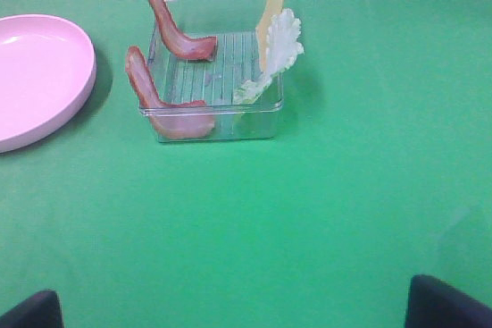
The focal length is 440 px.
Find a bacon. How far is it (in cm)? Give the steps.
Location: (186, 48)
Opposite edges: (155, 18), (211, 57)
Span in pixels = √((211 − 155)² + (57 − 18)²) = 68 px
Real span ≈ 7.2 cm
Depth = focal length × real span ÷ span in pixels = 440 × 7.2 ÷ 68 = 46.6 cm
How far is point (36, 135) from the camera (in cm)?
43.8
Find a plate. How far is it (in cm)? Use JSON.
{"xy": [19, 71], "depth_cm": 51.1}
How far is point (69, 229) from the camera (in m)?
0.394
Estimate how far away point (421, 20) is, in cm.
51.6
